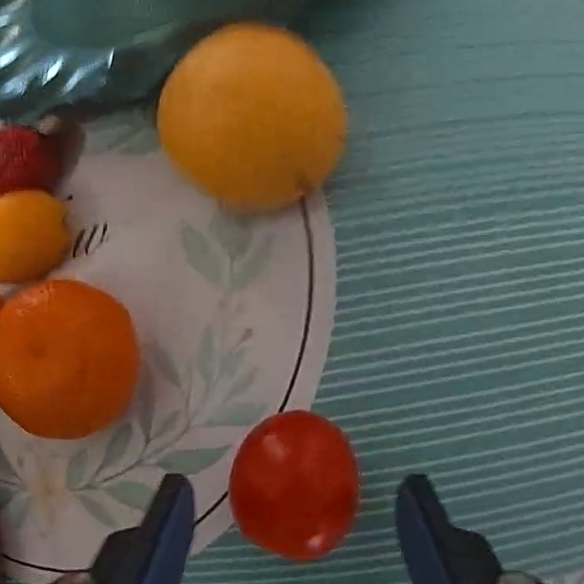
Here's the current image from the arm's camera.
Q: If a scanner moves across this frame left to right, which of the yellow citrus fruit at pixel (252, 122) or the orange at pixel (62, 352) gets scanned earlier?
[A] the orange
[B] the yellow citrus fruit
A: A
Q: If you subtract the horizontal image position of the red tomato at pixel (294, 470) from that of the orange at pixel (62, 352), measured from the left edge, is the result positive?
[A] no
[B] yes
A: A
